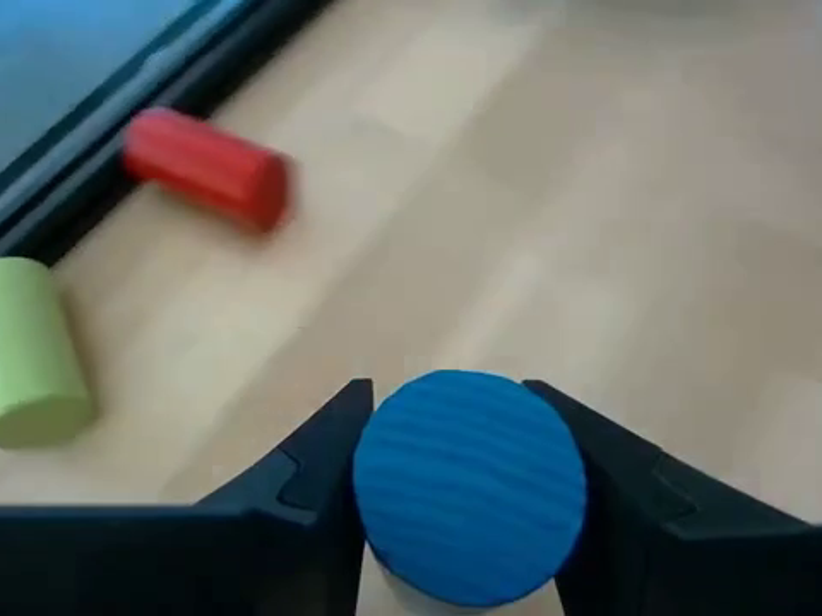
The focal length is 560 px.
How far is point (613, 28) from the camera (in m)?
0.243
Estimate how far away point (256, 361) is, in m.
0.186
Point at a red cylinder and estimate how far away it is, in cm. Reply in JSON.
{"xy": [230, 173], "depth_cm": 19.3}
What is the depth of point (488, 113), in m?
0.227
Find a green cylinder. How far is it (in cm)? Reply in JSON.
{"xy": [36, 409], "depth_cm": 16.5}
